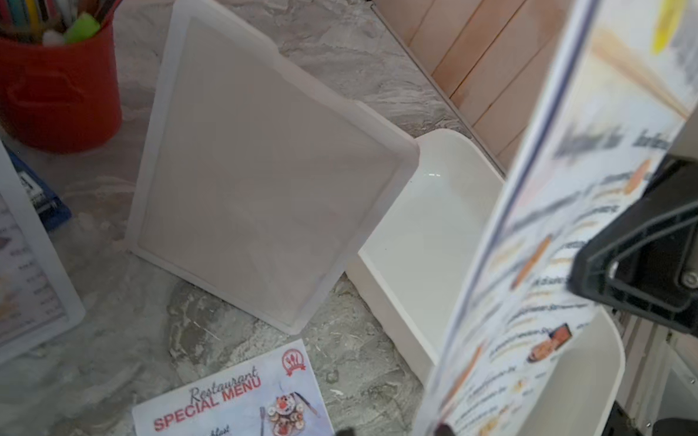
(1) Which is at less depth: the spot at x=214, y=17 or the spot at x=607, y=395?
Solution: The closer one is the spot at x=214, y=17.
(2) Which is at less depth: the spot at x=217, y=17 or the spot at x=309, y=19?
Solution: The closer one is the spot at x=217, y=17.
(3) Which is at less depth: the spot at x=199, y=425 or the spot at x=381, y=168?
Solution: The closer one is the spot at x=381, y=168.
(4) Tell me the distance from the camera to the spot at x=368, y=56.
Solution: It's about 61.3 cm away.
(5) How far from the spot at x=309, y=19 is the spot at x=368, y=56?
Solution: Straight line: 9.9 cm.
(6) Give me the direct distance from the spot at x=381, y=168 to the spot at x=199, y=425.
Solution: I get 23.8 cm.
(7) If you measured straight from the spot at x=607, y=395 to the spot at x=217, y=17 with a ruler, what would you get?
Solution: I'd say 47.7 cm.
